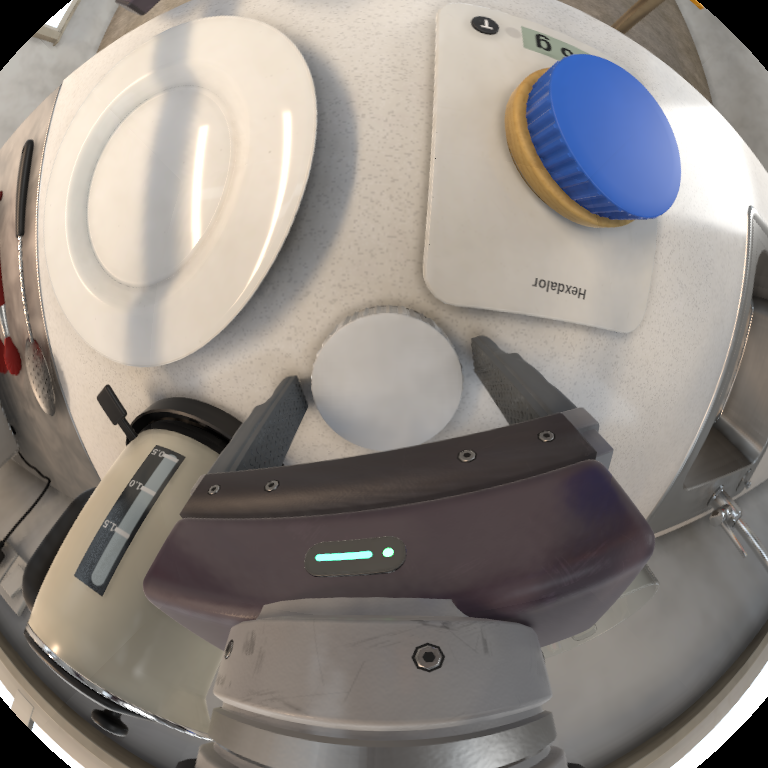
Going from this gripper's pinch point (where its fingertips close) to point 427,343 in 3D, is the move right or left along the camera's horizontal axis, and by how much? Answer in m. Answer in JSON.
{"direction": "right", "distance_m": 0.023}

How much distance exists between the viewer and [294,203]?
0.424ft

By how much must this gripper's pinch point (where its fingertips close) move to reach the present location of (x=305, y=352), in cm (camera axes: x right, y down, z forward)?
(-5.2, -1.4, 0.4)

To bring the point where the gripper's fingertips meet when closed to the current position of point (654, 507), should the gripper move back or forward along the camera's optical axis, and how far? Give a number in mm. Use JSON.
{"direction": "forward", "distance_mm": 93}

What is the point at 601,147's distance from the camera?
0.075 m

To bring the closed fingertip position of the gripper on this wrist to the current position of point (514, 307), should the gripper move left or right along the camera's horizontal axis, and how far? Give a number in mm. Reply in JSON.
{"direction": "right", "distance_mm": 75}

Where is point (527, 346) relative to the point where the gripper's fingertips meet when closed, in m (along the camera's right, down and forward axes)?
(0.097, -0.019, 0.001)

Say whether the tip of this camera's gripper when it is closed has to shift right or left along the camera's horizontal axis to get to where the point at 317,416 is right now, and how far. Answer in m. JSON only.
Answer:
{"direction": "left", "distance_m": 0.049}

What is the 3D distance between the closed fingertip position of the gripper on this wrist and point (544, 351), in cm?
11.3

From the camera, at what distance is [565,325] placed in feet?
0.588

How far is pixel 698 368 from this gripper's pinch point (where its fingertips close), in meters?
0.332

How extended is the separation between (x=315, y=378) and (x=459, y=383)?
0.084 m

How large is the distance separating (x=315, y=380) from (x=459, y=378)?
0.273 ft

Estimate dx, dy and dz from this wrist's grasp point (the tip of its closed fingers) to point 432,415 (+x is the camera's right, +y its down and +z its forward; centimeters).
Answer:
(2.8, 2.6, -0.7)

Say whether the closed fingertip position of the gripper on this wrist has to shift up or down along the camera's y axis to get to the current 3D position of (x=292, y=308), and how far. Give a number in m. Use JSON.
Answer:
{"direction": "up", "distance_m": 0.041}

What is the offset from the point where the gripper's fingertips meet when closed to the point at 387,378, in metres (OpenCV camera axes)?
(0.001, 0.003, -0.017)

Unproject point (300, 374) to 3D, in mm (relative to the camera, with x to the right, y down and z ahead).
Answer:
(-56, -6, 197)

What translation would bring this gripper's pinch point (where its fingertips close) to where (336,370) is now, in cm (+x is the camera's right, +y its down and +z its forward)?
(-2.8, -0.1, -1.8)

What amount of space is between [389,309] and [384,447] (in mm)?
87

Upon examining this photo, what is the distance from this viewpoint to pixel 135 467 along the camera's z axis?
144mm
